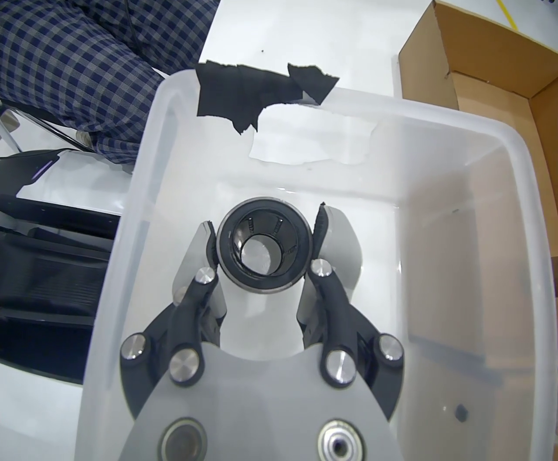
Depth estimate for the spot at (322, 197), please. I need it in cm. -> It's 19.2 cm away.
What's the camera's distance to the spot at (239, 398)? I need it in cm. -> Depth: 5.1 cm.
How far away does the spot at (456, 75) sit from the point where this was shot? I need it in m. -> Looks like 0.237 m.
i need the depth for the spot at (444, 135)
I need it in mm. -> 110 mm from the camera.
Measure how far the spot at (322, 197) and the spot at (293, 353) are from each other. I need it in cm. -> Approximately 13.3 cm.
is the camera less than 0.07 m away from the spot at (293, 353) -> Nope
